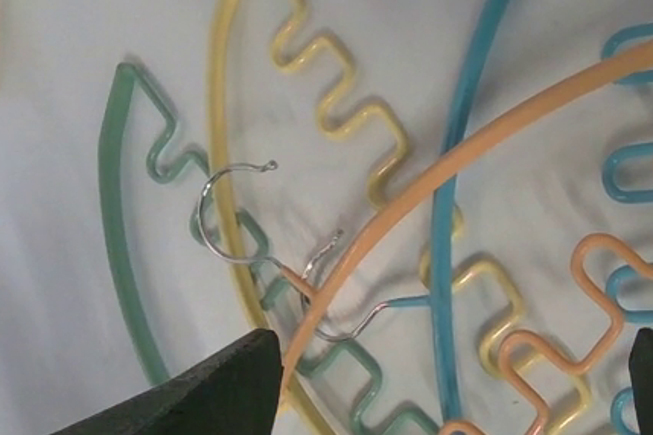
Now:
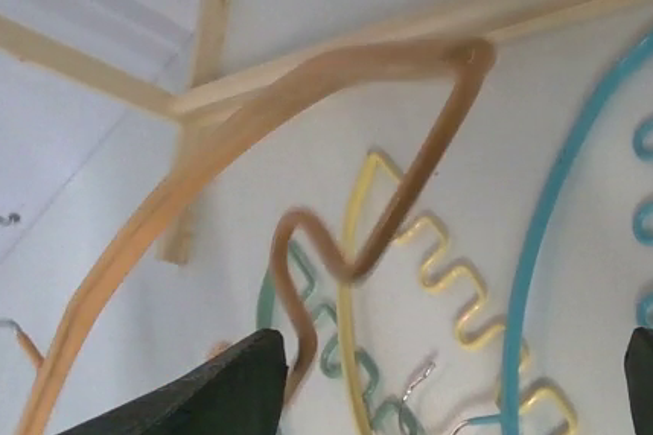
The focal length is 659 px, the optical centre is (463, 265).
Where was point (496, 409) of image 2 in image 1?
[424, 289]
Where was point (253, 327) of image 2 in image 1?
[96, 180]
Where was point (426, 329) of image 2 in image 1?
[329, 185]
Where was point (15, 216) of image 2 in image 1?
out of view
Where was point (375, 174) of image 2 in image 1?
out of view
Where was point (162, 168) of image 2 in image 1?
out of view
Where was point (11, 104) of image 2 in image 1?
out of view
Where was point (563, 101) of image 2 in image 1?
out of view
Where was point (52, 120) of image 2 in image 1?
out of view
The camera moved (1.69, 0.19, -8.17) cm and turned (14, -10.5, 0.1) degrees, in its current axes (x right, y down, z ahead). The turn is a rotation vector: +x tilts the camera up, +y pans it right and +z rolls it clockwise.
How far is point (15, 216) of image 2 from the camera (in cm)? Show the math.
In image 1: out of view, so can't triangulate
Depth by eye ≈ 77.6 cm
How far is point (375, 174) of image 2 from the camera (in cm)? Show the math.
In image 1: out of view, so can't triangulate
Depth by eye ≈ 46.9 cm
